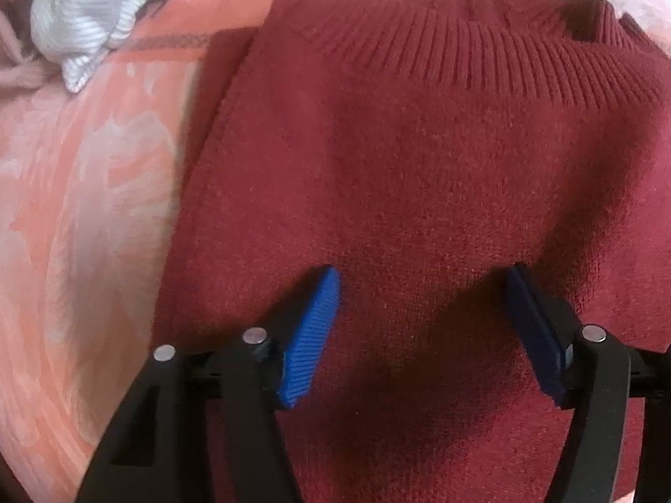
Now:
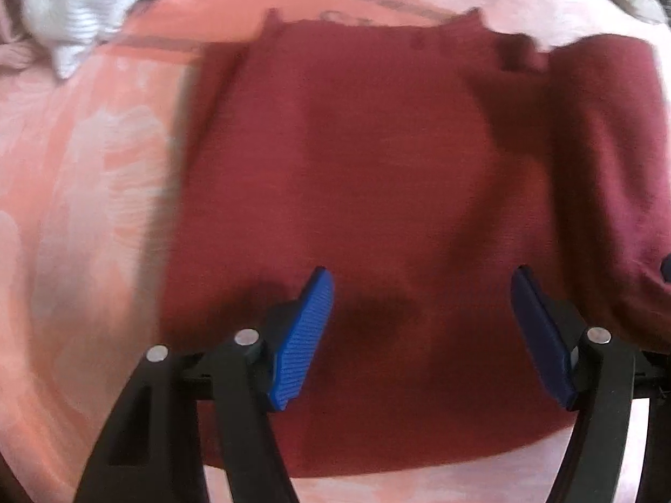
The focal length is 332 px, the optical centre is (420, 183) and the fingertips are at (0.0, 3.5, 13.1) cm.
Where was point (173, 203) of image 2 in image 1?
[178, 221]
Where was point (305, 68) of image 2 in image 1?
[324, 48]
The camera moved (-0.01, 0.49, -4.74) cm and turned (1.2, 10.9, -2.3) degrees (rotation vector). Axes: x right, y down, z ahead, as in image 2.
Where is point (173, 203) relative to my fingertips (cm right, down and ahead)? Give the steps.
Match in image 1: (178, 221)
Lens distortion: large, but it has little effect on this depth
Without the rotation = (178, 221) rotated by (-1.2, -10.9, 2.3) degrees = (61, 223)
Disparity in x = 61 - 173 = -112 px
Pixels from centre = 61 - 420 = -359 px
Depth = (focal length · move right - pixels from centre · move ahead) / disparity = (332 · (-0.01) - (-359) · (-4.74)) / (-112) = (-3.32 - 1701.66) / (-112) = -1704.98 / (-112) = 15.2 cm
Right of the camera ≈ -14.2 cm
Down from the camera ≈ 1.2 cm
From the fingertips = (right, down, depth) - fingertips = (-14.2, 1.2, 15.2) - (0.0, 3.5, 13.1) = (-14.2, -2.3, 2.1) cm
Between the fingers? no
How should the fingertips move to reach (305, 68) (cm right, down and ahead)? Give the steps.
Match in image 1: (324, 48)
Lens distortion: too large to triangulate
Estimated depth ≈ 18.9 cm
Right of the camera ≈ -7.2 cm
Down from the camera ≈ -7.1 cm
From the fingertips = (right, down, depth) - fingertips = (-7.2, -7.1, 18.9) - (0.0, 3.5, 13.1) = (-7.2, -10.6, 5.8) cm
Between the fingers? no
